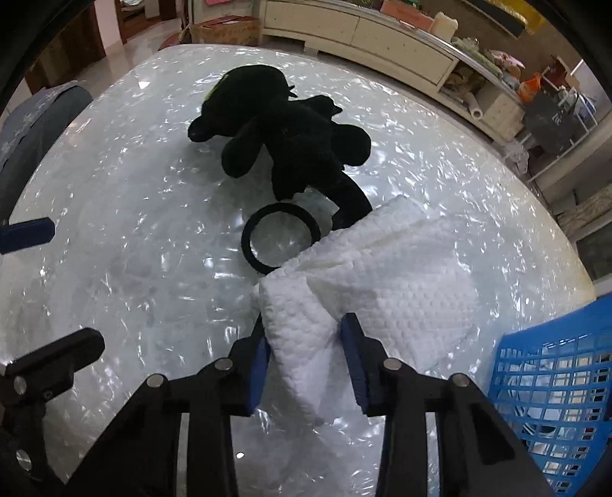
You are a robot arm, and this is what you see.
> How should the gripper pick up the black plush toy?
Close the jaws gently around its soft body and lift it clear of the table.
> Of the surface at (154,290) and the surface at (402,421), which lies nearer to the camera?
The closer one is the surface at (402,421).
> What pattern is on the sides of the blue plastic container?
A grid of open holes
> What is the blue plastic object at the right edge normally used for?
Holding or carrying things
